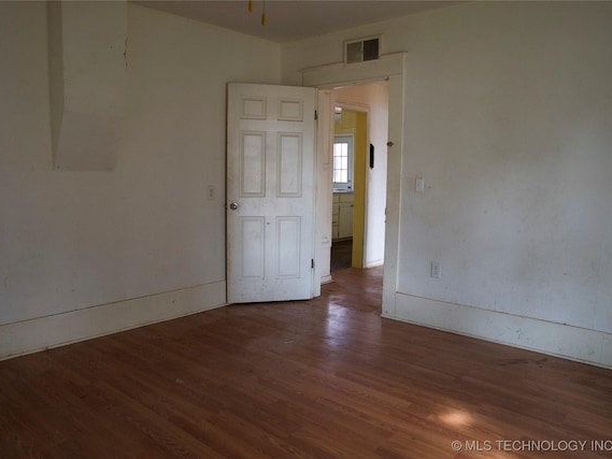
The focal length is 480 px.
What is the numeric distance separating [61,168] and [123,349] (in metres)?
1.37

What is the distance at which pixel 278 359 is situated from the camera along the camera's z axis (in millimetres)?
3251

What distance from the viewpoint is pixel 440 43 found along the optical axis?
378cm

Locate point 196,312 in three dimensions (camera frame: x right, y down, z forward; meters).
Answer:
(-1.00, 0.75, 4.34)

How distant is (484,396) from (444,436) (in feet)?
1.86

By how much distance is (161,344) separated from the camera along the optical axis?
11.6 feet

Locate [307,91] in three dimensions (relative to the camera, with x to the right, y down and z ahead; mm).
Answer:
(11, -1321, 4574)

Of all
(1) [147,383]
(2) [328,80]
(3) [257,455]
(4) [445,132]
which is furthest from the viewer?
(2) [328,80]

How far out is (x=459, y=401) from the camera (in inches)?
106

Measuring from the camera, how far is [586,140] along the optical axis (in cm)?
317

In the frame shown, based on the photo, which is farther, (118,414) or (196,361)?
(196,361)

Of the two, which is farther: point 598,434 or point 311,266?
point 311,266

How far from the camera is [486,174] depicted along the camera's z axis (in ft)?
11.9

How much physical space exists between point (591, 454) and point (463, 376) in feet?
2.88

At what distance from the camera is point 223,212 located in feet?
14.8

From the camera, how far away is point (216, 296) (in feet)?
14.8

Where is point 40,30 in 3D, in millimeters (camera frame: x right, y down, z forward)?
(-1775, -1330, 3180)

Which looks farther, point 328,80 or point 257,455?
point 328,80

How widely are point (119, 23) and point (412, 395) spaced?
2.99 metres

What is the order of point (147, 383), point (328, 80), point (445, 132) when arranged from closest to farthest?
point (147, 383) < point (445, 132) < point (328, 80)

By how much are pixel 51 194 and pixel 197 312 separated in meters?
1.62

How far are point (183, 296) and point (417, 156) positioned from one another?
2371 mm

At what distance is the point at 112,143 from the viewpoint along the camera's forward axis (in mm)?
3495
